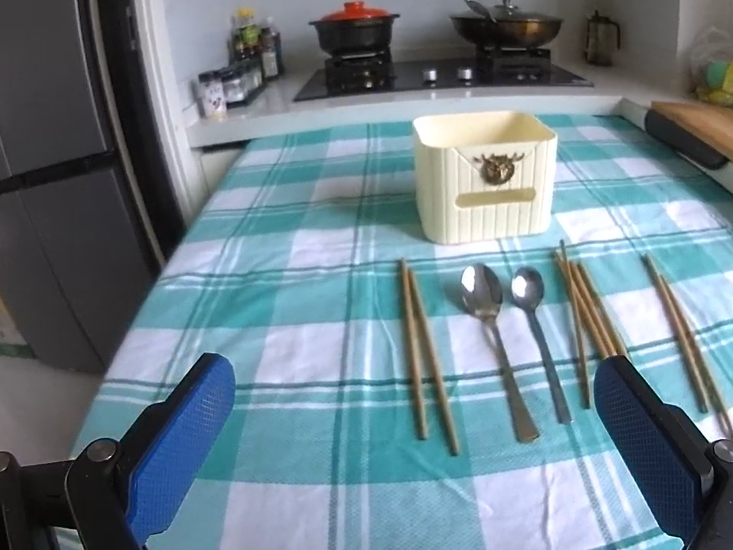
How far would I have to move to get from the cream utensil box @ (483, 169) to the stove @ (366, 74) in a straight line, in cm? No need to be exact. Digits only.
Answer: 74
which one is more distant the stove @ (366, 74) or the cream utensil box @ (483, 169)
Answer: stove
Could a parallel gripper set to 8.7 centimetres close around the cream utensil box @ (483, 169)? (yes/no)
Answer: No
